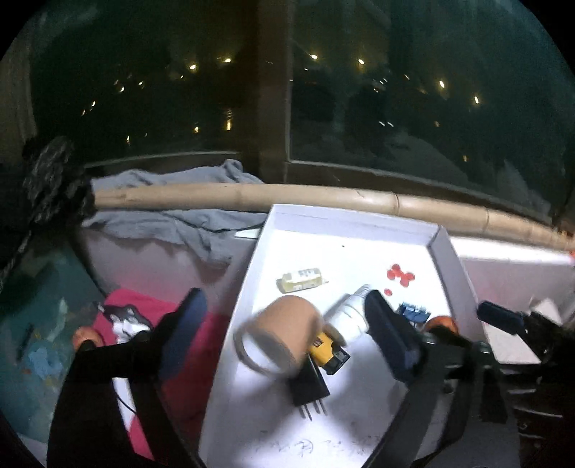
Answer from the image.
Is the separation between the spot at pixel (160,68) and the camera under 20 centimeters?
No.
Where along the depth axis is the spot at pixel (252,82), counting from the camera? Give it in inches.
11.4 inches.
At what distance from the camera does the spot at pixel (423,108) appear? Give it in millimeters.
That's 255 millimeters.
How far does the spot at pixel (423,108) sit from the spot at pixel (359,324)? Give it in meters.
I get 0.326 meters.
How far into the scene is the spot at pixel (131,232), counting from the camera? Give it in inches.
The depth is 12.6 inches.
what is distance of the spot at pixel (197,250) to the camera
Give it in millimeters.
The depth is 312 millimeters.
